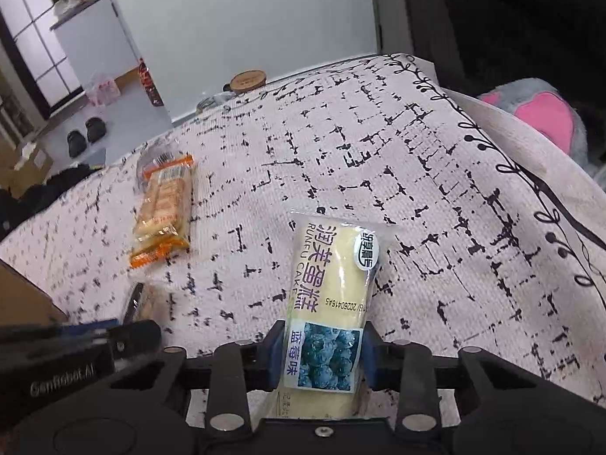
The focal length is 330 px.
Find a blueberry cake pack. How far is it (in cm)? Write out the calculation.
Pixel: (330, 294)
Opposite edges: (286, 315), (365, 322)
Span in the image = √((365 - 286)² + (322 - 315)²) = 79 px
True span ≈ 3.3 cm
Depth = focal length · true span / span in the image = 330 · 3.3 / 79 = 13.8 cm
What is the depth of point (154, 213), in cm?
22.0
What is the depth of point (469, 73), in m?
0.224
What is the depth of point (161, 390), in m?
0.064
